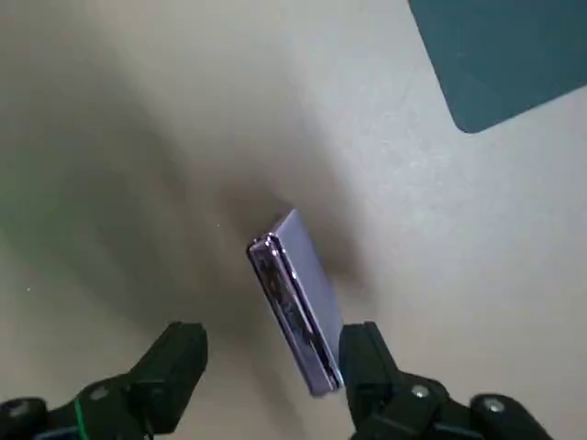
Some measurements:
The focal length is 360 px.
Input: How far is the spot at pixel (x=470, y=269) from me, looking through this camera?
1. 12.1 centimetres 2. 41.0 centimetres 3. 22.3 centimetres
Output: 3.
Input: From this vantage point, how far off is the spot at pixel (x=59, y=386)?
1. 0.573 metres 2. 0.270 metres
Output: 2.
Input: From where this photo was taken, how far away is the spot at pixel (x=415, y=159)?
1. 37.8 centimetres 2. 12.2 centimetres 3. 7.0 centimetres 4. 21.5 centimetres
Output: 4.
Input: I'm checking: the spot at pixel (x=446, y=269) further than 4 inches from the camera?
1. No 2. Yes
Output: 2.
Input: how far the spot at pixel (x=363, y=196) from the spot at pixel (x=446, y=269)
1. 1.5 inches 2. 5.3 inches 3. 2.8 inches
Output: 3.
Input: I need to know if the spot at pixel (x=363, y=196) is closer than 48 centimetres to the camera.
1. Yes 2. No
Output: 1.
